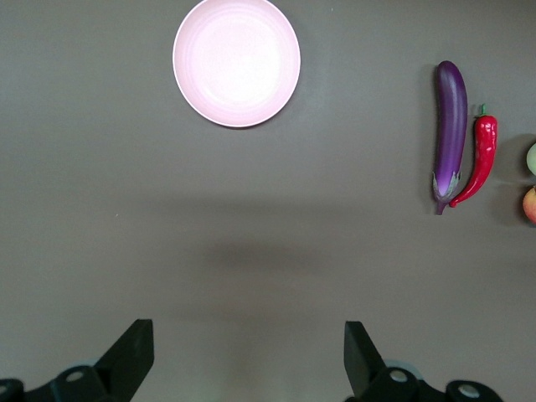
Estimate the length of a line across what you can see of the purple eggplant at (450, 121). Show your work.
True size ≈ 22.3 cm
Edges: (448, 202), (452, 63)
Size in pixels = √((452 - 448)² + (202 - 63)²) = 139 px
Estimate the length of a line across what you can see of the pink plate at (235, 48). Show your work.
True size ≈ 19.6 cm
Edges: (173, 63), (300, 63)
Size in pixels = 300 - 173 = 127 px
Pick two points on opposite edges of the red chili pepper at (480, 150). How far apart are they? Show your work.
True size ≈ 14.1 cm
Edges: (465, 199), (492, 116)
Size in pixels = √((492 - 465)² + (199 - 116)²) = 87 px
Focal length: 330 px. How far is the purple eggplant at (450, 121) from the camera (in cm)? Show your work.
Depth = focal length · true size / size in pixels = 330 · 22.3 / 139 = 52.9 cm
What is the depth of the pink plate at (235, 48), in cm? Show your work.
Depth = focal length · true size / size in pixels = 330 · 19.6 / 127 = 50.9 cm
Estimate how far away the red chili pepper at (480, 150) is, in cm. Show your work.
Depth = focal length · true size / size in pixels = 330 · 14.1 / 87 = 53.5 cm
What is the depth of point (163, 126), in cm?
54.2
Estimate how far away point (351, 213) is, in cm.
57.6
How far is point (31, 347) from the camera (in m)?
0.626
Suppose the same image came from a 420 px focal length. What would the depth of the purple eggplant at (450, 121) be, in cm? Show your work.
Depth = focal length · true size / size in pixels = 420 · 22.3 / 139 = 67.4 cm
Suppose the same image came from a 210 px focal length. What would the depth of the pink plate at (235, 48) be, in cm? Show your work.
Depth = focal length · true size / size in pixels = 210 · 19.6 / 127 = 32.4 cm
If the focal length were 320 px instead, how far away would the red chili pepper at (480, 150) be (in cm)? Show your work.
Depth = focal length · true size / size in pixels = 320 · 14.1 / 87 = 51.9 cm
